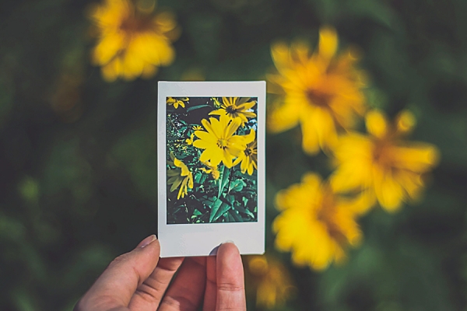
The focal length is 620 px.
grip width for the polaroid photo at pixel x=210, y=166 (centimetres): 5
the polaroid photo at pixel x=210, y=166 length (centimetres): 9
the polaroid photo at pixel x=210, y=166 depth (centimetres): 32
